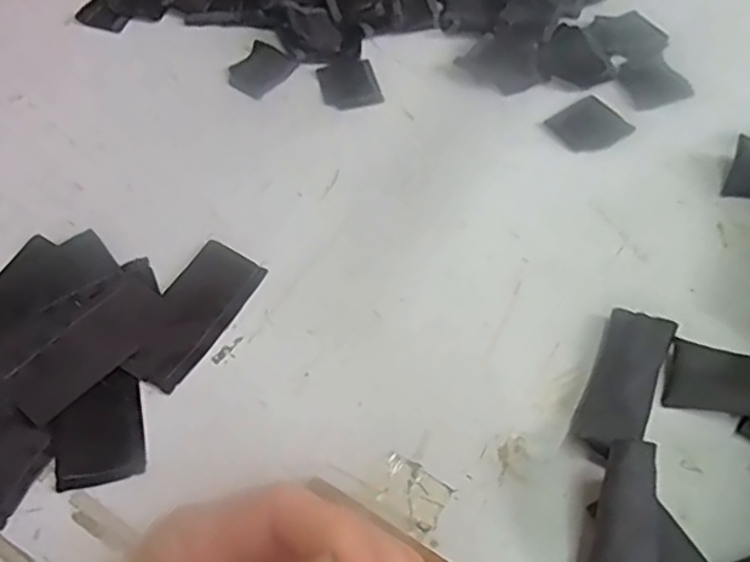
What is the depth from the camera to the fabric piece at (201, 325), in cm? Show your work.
Opposite edges: (237, 252), (142, 380)
True span across the line of sight ≈ 11.0 cm
Span in pixels = sqrt((237 - 142)^2 + (380 - 252)^2) = 159 px
Focal length ≈ 690 px
Distance = focal length * true span / span in pixels = 690 * 11.0 / 159 = 47.7 cm
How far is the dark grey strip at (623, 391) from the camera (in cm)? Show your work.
Opposite edges: (644, 314), (600, 455)
True span across the line of sight ≈ 9.2 cm
Span in pixels = sqrt((644 - 600)^2 + (455 - 314)^2) = 148 px
Distance = focal length * true span / span in pixels = 690 * 9.2 / 148 = 42.9 cm
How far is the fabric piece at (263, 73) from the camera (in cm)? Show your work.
Opposite edges: (280, 50), (240, 91)
True span across the line of sight ≈ 5.0 cm
Span in pixels = sqrt((280 - 240)^2 + (91 - 50)^2) = 57 px
Distance = focal length * true span / span in pixels = 690 * 5.0 / 57 = 60.5 cm
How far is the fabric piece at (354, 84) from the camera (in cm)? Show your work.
Opposite edges: (321, 93), (376, 78)
True span across the line of sight ≈ 4.9 cm
Span in pixels = sqrt((376 - 321)^2 + (93 - 78)^2) = 57 px
Distance = focal length * true span / span in pixels = 690 * 4.9 / 57 = 59.3 cm
